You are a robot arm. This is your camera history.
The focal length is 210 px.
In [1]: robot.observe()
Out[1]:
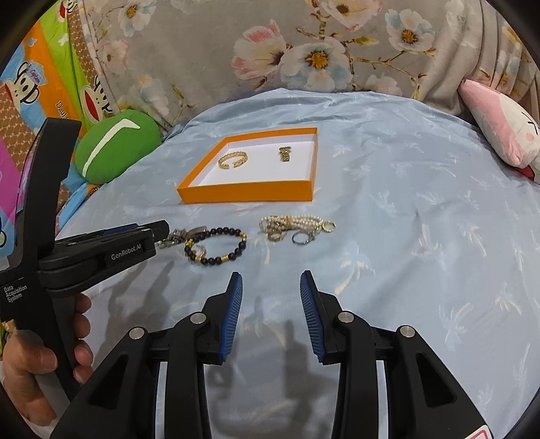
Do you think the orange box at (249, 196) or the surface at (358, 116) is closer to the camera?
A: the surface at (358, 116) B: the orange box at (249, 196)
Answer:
B
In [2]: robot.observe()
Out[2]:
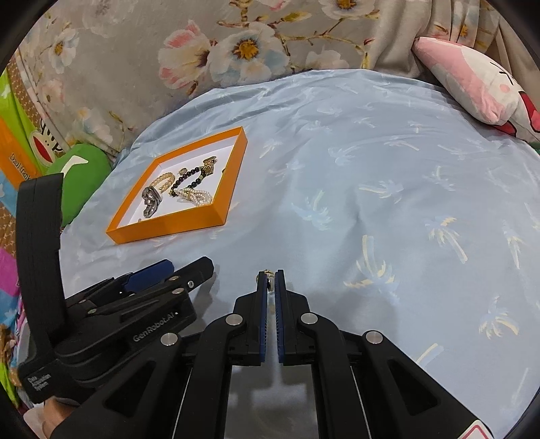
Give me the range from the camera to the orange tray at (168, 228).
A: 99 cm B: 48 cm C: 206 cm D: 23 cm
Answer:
D
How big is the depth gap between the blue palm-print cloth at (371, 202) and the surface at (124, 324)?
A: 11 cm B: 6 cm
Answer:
A
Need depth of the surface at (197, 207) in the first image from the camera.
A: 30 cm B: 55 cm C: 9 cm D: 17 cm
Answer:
A
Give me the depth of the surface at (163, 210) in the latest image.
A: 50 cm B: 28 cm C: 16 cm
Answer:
B
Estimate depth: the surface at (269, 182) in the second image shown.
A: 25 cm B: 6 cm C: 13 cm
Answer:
A
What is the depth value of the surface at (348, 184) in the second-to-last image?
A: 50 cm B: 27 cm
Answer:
B
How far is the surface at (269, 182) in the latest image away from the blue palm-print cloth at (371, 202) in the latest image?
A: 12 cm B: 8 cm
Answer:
A
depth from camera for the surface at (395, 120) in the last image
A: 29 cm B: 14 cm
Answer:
A
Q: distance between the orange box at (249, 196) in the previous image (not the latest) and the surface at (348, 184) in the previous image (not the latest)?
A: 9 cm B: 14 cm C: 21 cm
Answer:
B
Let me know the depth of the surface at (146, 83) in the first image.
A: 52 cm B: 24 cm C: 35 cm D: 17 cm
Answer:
A
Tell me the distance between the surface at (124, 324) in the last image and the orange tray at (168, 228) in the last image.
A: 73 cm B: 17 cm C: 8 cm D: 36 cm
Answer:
B
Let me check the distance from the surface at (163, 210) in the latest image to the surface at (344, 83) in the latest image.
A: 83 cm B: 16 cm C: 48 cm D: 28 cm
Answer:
C
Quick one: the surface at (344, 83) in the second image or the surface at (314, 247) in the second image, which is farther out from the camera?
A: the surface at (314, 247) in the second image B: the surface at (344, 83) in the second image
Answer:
B
